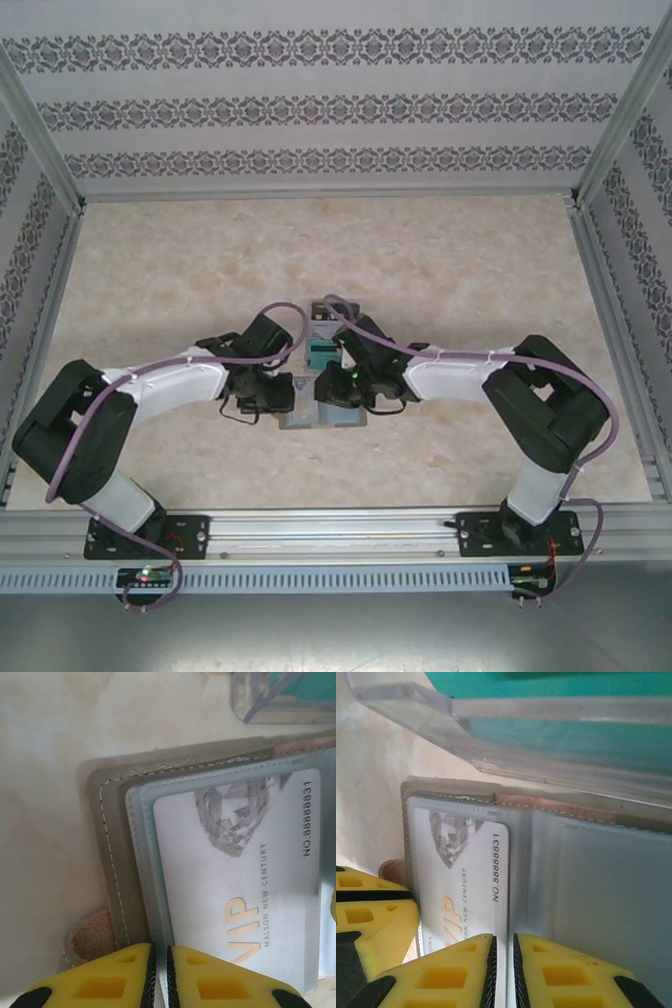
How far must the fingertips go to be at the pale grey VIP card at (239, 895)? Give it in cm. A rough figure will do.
3 cm from the fingertips.

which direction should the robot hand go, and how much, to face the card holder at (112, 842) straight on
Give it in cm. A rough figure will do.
Slide 1 cm to the left and 4 cm up.

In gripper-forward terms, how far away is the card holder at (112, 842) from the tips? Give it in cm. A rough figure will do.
Around 1 cm forward.

